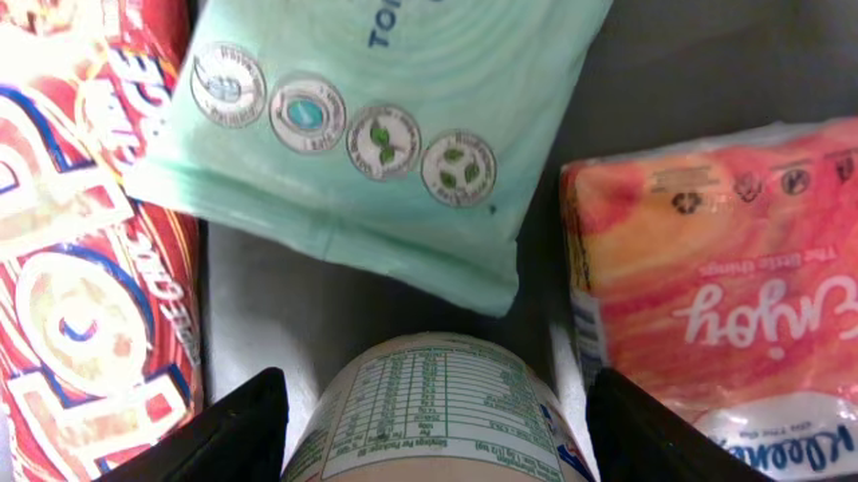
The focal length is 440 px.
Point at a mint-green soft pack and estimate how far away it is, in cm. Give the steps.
Position in the image: (355, 141)
Edges: (193, 42), (546, 156)
Size in the image = √((546 − 193)² + (156 − 42)²) = 371 px
Real size ≈ 7.0 cm
Depth = focal length × real size / size in the image = 440 × 7.0 / 371 = 8.3 cm
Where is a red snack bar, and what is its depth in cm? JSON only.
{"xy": [99, 327], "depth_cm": 9.4}
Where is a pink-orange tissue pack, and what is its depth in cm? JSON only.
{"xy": [713, 220], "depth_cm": 7.8}
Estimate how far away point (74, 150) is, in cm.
8.7
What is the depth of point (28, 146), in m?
0.086
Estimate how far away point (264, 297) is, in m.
0.111
